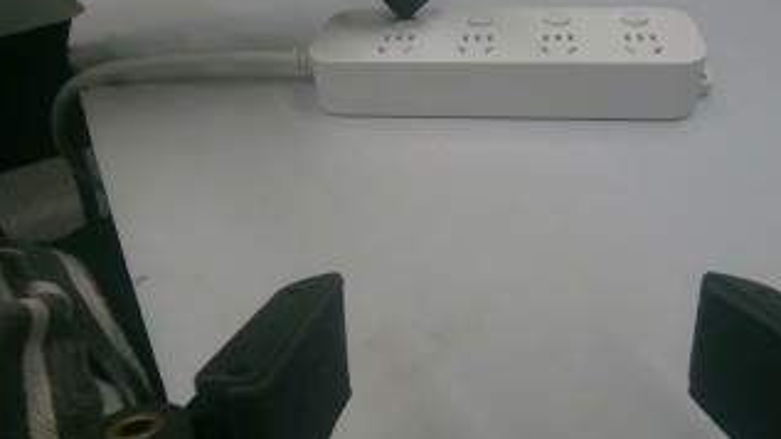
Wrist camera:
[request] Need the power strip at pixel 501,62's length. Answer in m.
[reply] 0.192 m
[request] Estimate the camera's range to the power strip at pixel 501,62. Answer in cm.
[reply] 26.0 cm
